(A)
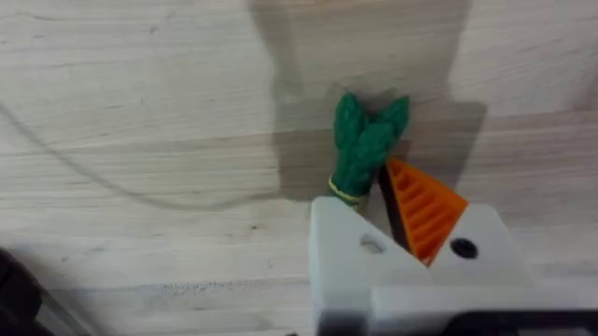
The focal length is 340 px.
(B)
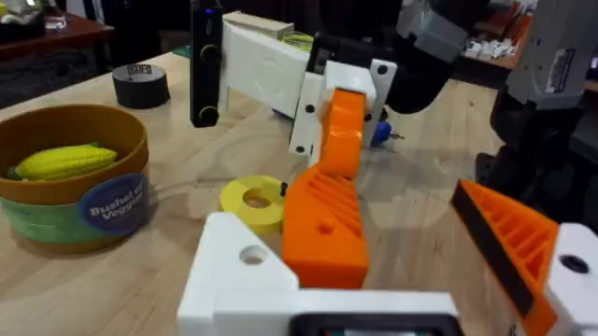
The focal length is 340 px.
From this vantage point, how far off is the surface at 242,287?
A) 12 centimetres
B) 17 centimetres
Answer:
A) 12 centimetres
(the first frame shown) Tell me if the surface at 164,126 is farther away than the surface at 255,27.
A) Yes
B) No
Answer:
A) Yes
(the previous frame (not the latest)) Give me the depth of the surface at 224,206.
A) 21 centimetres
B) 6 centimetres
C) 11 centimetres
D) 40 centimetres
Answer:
A) 21 centimetres
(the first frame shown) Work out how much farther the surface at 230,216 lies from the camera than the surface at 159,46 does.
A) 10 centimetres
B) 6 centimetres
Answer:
B) 6 centimetres
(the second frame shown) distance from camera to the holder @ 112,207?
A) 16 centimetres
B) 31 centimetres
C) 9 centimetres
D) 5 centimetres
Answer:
B) 31 centimetres
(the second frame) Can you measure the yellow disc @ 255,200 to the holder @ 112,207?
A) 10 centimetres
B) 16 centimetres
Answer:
B) 16 centimetres
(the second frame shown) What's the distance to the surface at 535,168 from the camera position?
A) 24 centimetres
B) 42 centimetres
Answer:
B) 42 centimetres
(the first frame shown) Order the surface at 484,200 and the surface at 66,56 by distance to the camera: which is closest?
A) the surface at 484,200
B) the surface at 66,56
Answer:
B) the surface at 66,56
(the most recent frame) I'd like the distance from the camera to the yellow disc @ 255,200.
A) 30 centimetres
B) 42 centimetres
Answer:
B) 42 centimetres
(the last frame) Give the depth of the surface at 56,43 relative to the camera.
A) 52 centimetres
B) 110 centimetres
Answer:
B) 110 centimetres
